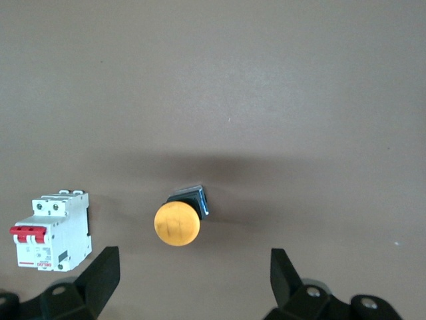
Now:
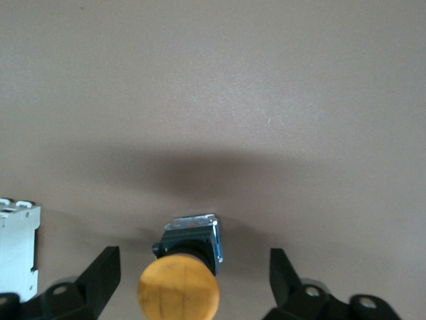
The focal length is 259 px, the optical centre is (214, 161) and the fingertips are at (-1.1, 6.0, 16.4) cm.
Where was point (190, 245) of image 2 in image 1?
[183, 200]
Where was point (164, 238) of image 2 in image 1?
[168, 199]
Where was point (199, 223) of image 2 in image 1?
[190, 190]
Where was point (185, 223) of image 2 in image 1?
[182, 191]
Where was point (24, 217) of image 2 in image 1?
[80, 199]
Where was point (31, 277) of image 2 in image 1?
[87, 239]
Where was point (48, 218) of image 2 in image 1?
[93, 200]
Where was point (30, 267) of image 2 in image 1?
[86, 233]
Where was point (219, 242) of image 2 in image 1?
[205, 202]
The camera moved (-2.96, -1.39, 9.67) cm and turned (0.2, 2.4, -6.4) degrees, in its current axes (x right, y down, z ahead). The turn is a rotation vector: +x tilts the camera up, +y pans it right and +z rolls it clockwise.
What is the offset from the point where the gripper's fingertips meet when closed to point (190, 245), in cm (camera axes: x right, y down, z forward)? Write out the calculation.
Same point in image 1: (183, 200)
Lens distortion: small
With the camera's turn undone = (183, 200) rotated by (-0.2, -2.4, 6.4) degrees = (168, 197)
Disparity in y = 197 - 245 = -48 px
Pixels from centre = 197 - 161 = 36 px
Depth = (focal length * move down - pixels from centre * move ahead) / disparity = (259 * (-1.39) - 36 * 9.67) / (-48) = (-360.01 - 348.12) / (-48) = -708.13 / (-48) = 14.8 cm
Right of the camera = (x - centre x) * depth / focal length = (190 - 214) * 14.8 / 259 = -1.4 cm
Down from the camera = (y - centre y) * depth / focal length = (245 - 161) * 14.8 / 259 = 4.8 cm
From the fingertips = (right, down, depth) - fingertips = (-1.4, 4.8, 14.8) - (-1.1, 6.0, 16.4) = (-0.3, -1.2, -1.6) cm
Is that point where the fingertips would close? maybe
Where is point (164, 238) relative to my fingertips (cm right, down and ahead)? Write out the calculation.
Same point in image 1: (168, 199)
Lens distortion: small
With the camera's turn undone = (168, 199) rotated by (-0.2, -2.4, 6.4) degrees = (153, 194)
Disparity in y = 194 - 238 = -44 px
Pixels from centre = 194 - 161 = 33 px
Depth = (focal length * move down - pixels from centre * move ahead) / disparity = (259 * (-1.39) - 33 * 9.67) / (-44) = (-360.01 - 319.11) / (-44) = -679.12 / (-44) = 15.4 cm
Right of the camera = (x - centre x) * depth / focal length = (164 - 214) * 15.4 / 259 = -3.0 cm
Down from the camera = (y - centre y) * depth / focal length = (238 - 161) * 15.4 / 259 = 4.6 cm
From the fingertips = (right, down, depth) - fingertips = (-3.0, 4.6, 15.4) - (-1.1, 6.0, 16.4) = (-1.9, -1.4, -1.0) cm
Is that point where the fingertips would close? maybe
